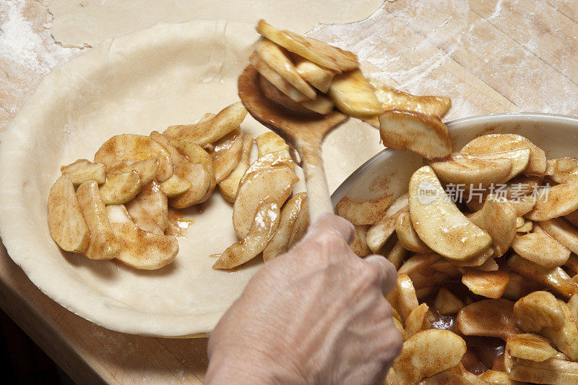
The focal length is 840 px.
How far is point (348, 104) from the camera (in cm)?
54.3
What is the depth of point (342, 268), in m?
0.42
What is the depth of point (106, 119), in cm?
65.5
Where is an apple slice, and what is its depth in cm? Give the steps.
Pixel: (310, 48)
Edges: (257, 27), (357, 66)
Span in the image = sqrt((357 - 257)^2 + (66 - 27)^2) = 107 px
Physical span ≈ 6.8 cm
Depth = focal length * physical span / span in the image = 840 * 6.8 / 107 = 53.4 cm
